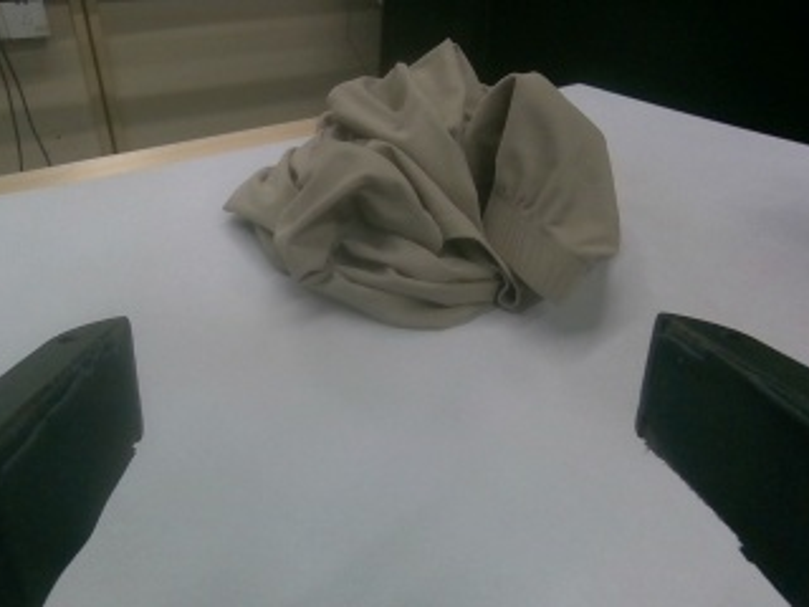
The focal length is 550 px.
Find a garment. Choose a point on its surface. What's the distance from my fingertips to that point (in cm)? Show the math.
Where the fingertips would meet: at (380, 340), depth ≈ 11.4 cm
Garment: at (441, 188), depth ≈ 28.8 cm
Ahead = object depth - fingertip depth = 28.8 - 11.4 = 17.4 cm
Right of the fingertips ≈ 4.7 cm
Down from the fingertips ≈ -6.8 cm
Straight-line distance = √(ahead² + right² + down²) = √(17.4² + 4.7² + (-6.8)²) = 19.3 cm
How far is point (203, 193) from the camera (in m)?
0.398
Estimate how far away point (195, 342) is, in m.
0.264
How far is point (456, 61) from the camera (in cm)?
34.1
